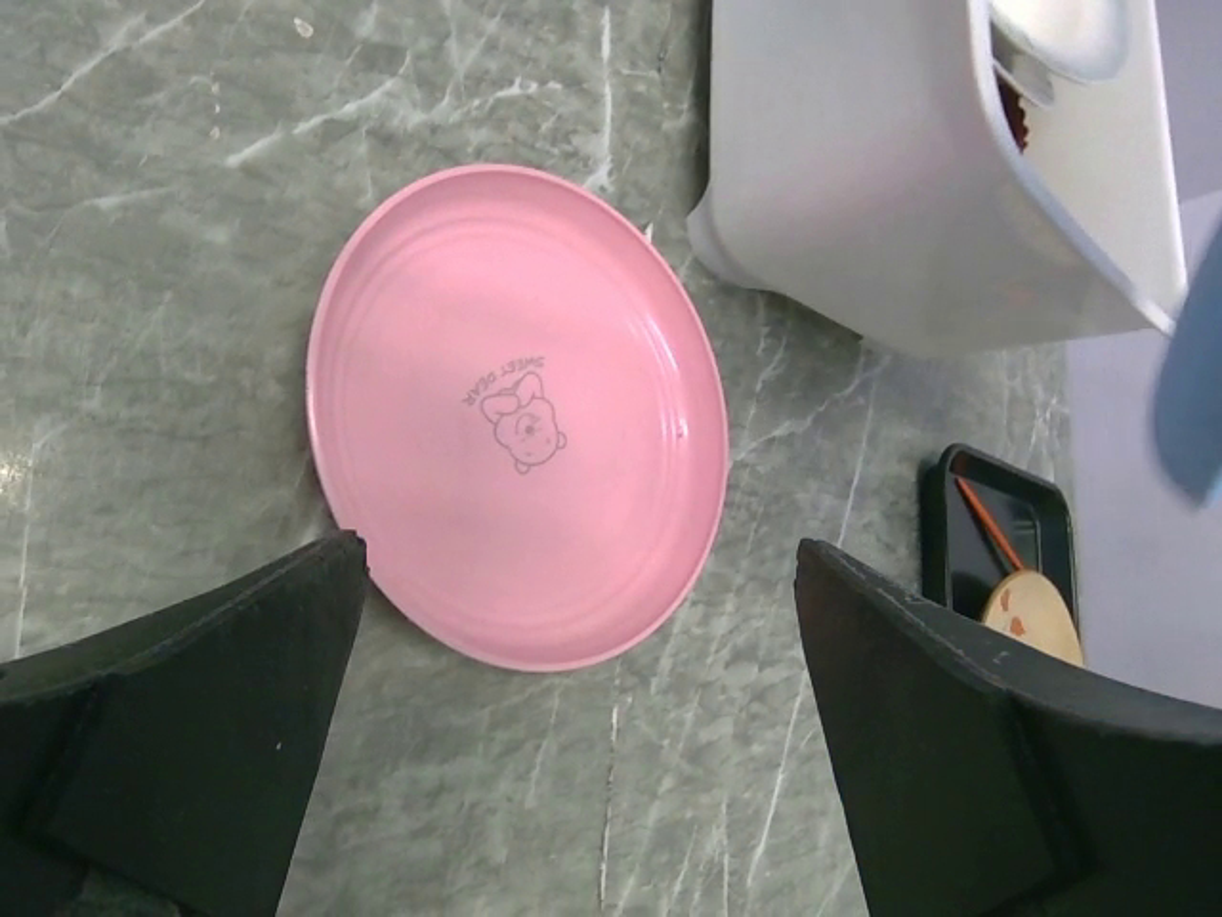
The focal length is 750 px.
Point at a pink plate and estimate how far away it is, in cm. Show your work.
Location: (516, 386)
Endpoints: (517, 167), (517, 667)
Span in pixels = 667 − 167 = 500 px
True span ≈ 19.8 cm
Distance from the camera = focal length × true span ÷ span in pixels = 750 × 19.8 ÷ 500 = 29.7 cm
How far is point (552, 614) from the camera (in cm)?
30.5
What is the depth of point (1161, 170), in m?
0.445
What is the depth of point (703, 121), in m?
0.426
